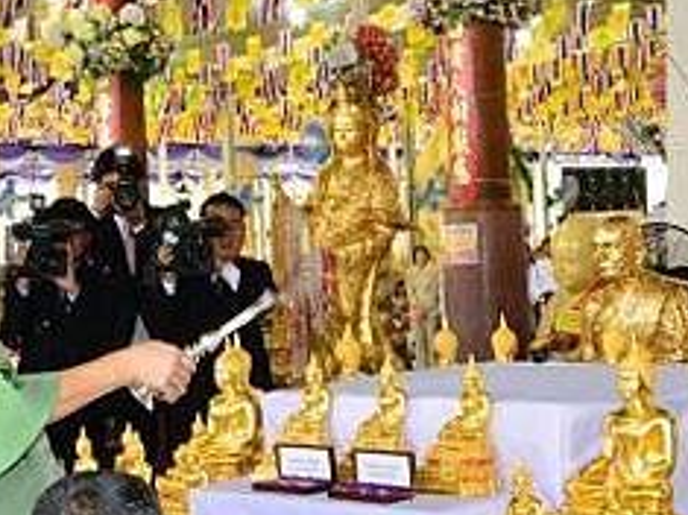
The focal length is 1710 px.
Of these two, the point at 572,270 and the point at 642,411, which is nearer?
the point at 642,411

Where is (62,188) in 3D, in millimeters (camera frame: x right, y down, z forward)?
(-3052, -749, 18557)

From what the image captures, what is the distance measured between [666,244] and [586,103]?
491 inches

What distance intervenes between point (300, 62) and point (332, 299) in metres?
11.3

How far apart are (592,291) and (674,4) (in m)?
5.15

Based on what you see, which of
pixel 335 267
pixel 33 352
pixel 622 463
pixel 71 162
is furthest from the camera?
pixel 71 162

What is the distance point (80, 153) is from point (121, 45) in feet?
49.2

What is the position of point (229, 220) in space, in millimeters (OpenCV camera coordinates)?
(-353, -113, 5303)

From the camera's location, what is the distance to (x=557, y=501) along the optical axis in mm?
2277

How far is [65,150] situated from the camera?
20783 millimetres

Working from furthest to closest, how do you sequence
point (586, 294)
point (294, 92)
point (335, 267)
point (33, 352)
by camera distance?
point (294, 92) > point (33, 352) > point (335, 267) > point (586, 294)

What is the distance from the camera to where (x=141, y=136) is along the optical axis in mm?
6710

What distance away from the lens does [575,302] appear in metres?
3.22

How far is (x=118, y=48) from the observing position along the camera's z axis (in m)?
6.37

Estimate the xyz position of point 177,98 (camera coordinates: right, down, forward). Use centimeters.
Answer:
(-179, -171, 1847)

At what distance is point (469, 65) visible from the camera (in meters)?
5.29

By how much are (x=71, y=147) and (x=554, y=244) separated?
18.0 metres

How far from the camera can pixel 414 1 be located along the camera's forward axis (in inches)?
203

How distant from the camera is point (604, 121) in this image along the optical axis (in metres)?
19.8

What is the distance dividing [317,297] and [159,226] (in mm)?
530

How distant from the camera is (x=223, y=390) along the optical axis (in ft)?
8.96

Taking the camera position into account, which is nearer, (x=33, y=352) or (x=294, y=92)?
(x=33, y=352)

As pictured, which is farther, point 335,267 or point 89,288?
point 89,288
